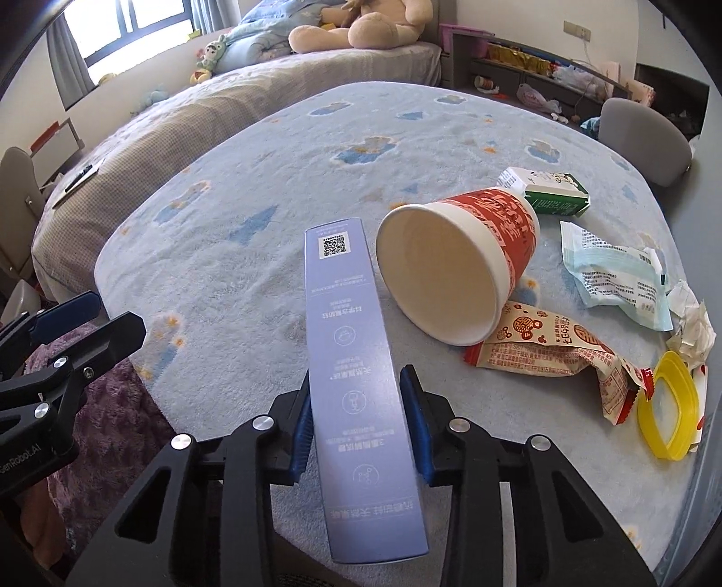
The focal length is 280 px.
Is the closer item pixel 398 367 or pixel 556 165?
pixel 398 367

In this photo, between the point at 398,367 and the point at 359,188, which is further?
the point at 359,188

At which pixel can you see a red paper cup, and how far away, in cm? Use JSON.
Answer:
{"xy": [465, 267], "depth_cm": 10.3}

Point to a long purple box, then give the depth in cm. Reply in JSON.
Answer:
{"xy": [354, 356], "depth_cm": 9.8}

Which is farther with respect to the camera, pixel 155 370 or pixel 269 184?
pixel 269 184

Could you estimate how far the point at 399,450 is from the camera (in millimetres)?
77

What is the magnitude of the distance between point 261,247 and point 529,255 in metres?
0.182

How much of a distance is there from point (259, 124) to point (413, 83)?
0.955 m

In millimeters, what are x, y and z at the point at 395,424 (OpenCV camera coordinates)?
(11, 39, 82)

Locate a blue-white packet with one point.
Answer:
[618, 275]

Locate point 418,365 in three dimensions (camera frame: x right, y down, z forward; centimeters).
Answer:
(2.9, 3.3, 13.8)

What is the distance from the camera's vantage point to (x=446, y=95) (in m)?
0.418

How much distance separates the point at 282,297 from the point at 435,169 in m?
0.192

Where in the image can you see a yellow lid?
[667, 404]

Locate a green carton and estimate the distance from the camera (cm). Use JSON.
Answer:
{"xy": [548, 192], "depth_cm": 17.3}

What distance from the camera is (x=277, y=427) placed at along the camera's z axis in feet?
0.247

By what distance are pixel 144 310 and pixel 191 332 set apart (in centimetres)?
6.7

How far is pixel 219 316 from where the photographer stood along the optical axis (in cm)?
16.6

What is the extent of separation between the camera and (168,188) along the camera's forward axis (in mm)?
298

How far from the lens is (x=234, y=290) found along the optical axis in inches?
7.00

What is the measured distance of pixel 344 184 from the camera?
236 millimetres

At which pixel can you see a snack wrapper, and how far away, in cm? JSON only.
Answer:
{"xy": [555, 350], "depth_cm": 11.5}

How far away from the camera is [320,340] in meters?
0.103
